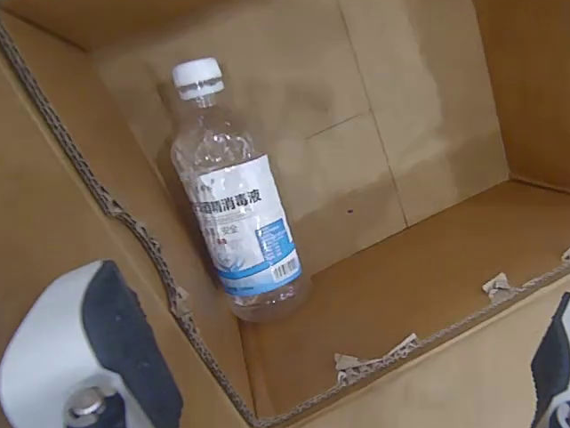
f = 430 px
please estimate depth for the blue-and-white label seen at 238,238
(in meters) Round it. Maybe 0.29 meters.
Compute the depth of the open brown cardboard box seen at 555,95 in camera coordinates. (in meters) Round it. Its depth is about 0.31 meters.
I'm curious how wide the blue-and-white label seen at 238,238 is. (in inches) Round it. My estimate is 2 inches.
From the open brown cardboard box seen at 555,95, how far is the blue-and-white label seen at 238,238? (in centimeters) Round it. That's roughly 26 centimeters.
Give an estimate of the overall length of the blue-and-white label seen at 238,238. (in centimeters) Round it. Best guess, 9 centimeters.
